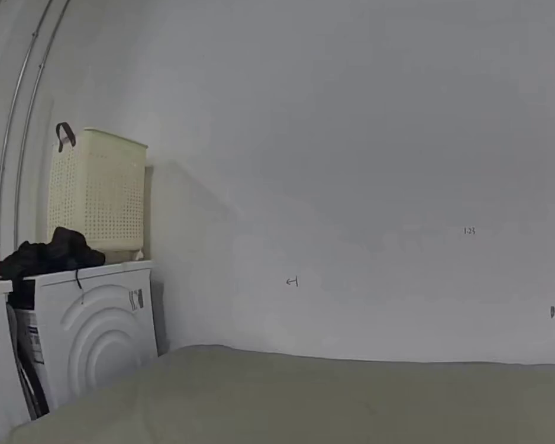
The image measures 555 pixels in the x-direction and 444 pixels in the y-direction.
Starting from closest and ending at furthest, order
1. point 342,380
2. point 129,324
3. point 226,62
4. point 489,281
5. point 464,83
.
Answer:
point 342,380
point 489,281
point 464,83
point 129,324
point 226,62

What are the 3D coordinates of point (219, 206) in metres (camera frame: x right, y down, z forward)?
(-0.241, -0.069, 1.406)

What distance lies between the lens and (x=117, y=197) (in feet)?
4.302

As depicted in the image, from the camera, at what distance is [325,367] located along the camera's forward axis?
995 millimetres

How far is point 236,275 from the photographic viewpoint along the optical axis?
4.424 feet

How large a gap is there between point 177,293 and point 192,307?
99 millimetres

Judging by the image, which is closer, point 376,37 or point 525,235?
point 525,235

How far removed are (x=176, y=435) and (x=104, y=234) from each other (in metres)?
0.863

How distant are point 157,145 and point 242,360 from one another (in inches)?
41.81

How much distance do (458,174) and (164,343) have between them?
56.37 inches

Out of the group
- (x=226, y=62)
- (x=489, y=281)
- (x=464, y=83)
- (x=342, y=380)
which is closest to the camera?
(x=342, y=380)

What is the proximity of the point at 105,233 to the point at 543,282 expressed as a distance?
163.5cm

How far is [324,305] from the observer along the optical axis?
119.7 cm

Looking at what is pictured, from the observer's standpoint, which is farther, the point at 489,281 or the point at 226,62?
the point at 226,62

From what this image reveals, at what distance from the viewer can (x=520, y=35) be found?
1.013 meters

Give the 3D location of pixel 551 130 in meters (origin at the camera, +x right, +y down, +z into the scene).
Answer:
(0.956, -0.411, 0.938)

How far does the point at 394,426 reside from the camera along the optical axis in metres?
0.575

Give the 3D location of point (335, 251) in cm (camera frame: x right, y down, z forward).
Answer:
(20.9, 10.5, 119.9)

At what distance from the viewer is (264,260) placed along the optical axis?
130.6 cm

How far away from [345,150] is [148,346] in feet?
3.556

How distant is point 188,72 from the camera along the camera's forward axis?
1.566 metres

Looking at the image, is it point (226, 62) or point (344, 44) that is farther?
point (226, 62)

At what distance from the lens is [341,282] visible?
118.0 cm
